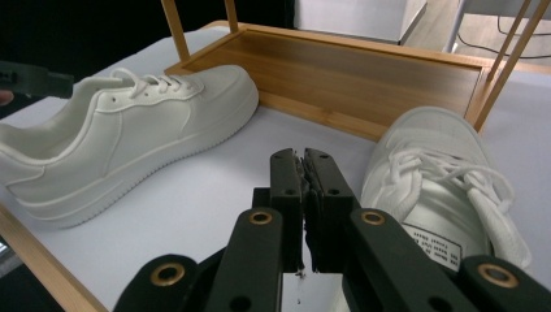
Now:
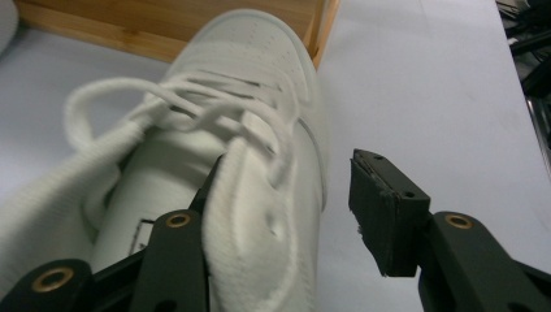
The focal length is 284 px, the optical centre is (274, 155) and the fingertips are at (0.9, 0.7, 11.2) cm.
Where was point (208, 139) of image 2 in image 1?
[436, 186]
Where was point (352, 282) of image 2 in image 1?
out of view
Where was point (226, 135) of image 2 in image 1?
[450, 186]
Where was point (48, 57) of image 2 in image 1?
[273, 124]
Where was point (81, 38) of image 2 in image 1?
[292, 113]
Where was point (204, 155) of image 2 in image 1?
[436, 194]
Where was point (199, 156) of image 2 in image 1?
[433, 194]
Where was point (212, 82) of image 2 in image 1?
[434, 155]
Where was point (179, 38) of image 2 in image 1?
[361, 117]
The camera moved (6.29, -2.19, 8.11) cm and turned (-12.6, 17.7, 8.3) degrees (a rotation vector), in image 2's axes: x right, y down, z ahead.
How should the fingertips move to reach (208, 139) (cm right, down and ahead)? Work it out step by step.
Same point in image 1: (436, 186)
Lens distortion: small
Without the rotation = (436, 186) rotated by (12.6, -17.7, -8.3) degrees = (333, 108)
Disparity in x = 333 - 208 = 125 px
Pixels from centre = 333 - 274 = 59 px
Depth = (focal length * move right - pixels from centre * move ahead) / disparity = (284 * 6.29 - 59 * 8.11) / 125 = (1786.36 - 478.49) / 125 = 1307.87 / 125 = 10.5 cm
Right of the camera = (x - centre x) * depth / focal length = (208 - 274) * 10.5 / 284 = -2.4 cm
Down from the camera = (y - centre y) * depth / focal length = (139 - 155) * 10.5 / 284 = -0.6 cm
From the fingertips = (right, down, depth) - fingertips = (-2.4, -0.6, 10.5) - (0.9, 0.7, 11.2) = (-3.3, -1.3, -0.7) cm
Between the fingers? maybe
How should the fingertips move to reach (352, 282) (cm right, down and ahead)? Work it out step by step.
Same point in image 1: out of view, so can't triangulate
Estimated depth: about 15.3 cm
Right of the camera = (x - centre x) * depth / focal length = (352 - 274) * 15.3 / 284 = 4.2 cm
Down from the camera = (y - centre y) * depth / focal length = (282 - 155) * 15.3 / 284 = 6.8 cm
From the fingertips = (right, down, depth) - fingertips = (4.2, 6.8, 15.3) - (0.9, 0.7, 11.2) = (3.3, 6.1, 4.1) cm
Between the fingers? no
